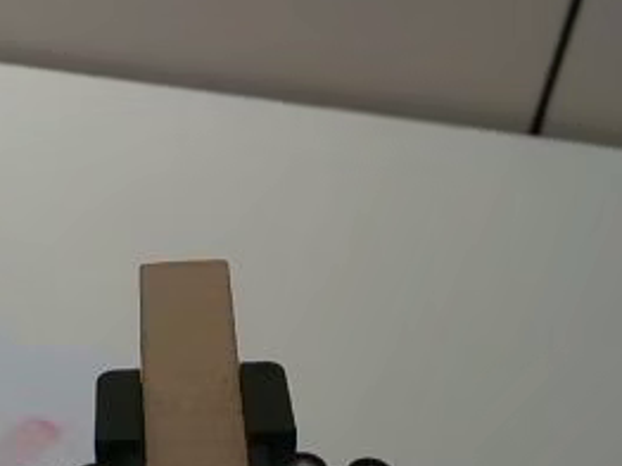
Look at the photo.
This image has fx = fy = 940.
Report the depth value at the spot at [594, 274].
About 40.0cm.

The spot at [115, 345] is how far from the camera?
About 34.0cm.

Is the spot at [547, 219] in excess of 83cm from the lens? Write 1 for yes and 0 for no.
0

What depth does the camera see the spot at [15, 293] at?
About 34.7cm.

